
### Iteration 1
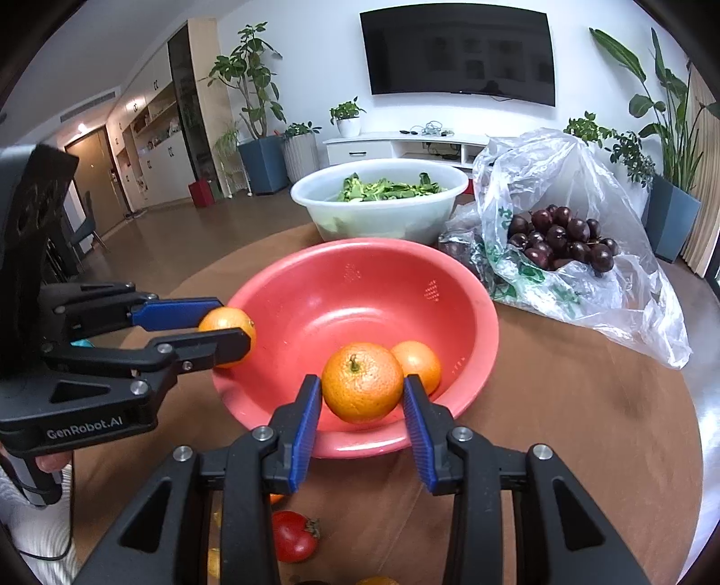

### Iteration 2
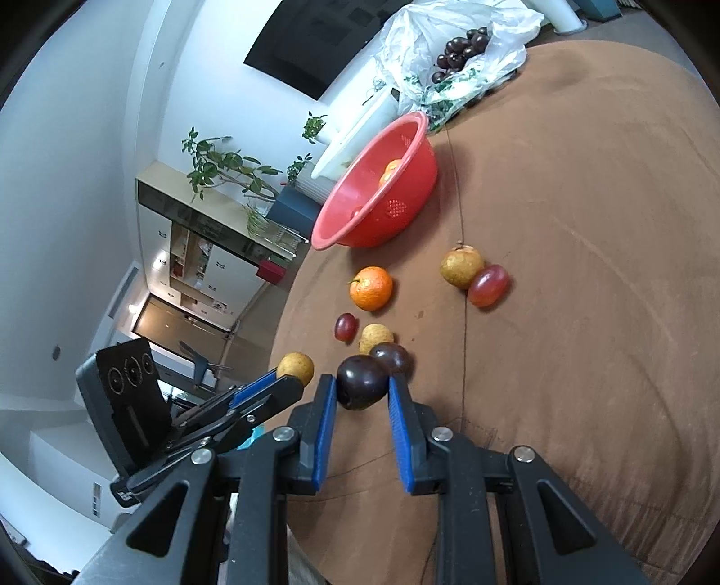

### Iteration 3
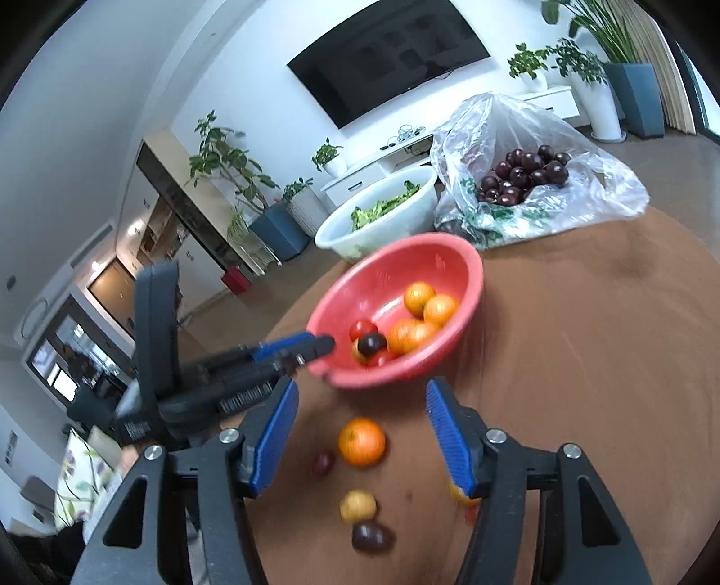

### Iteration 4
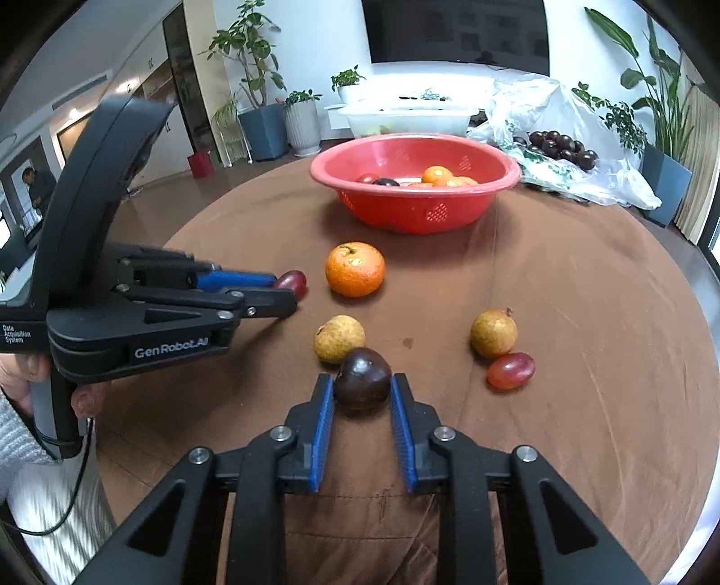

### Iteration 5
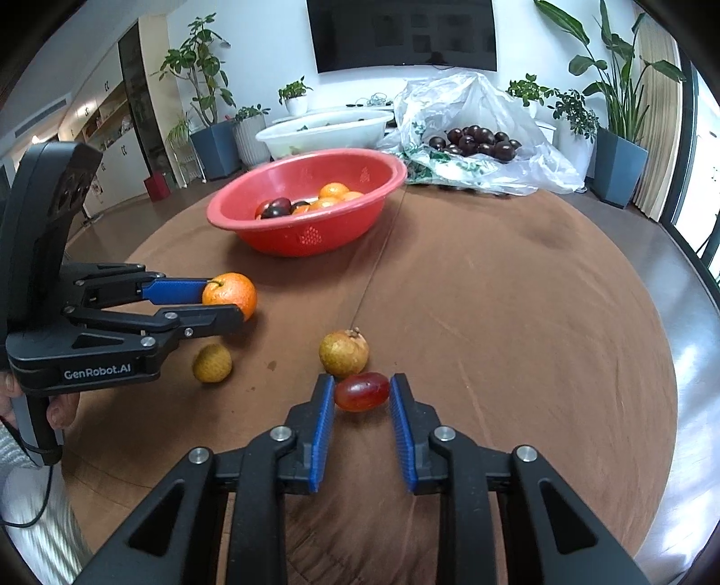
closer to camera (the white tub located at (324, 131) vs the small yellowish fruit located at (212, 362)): small yellowish fruit
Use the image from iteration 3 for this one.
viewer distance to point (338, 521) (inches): 7.0
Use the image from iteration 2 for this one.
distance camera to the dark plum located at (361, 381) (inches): 4.7
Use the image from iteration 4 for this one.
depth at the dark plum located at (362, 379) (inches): 4.6
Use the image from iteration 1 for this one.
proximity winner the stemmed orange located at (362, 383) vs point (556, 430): stemmed orange located at (362, 383)
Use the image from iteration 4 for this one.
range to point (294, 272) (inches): 7.4
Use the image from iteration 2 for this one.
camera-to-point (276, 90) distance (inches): 65.9
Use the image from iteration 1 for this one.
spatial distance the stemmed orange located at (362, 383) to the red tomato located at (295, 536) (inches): 3.7
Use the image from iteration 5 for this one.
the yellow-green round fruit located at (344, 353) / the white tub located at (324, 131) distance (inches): 12.2
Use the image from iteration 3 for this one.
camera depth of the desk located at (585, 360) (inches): 6.1
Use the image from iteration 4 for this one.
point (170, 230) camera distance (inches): 64.6
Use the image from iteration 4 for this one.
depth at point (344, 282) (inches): 6.7
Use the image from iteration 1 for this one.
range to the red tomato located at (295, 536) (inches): 4.2
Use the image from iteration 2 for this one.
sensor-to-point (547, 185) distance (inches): 5.2
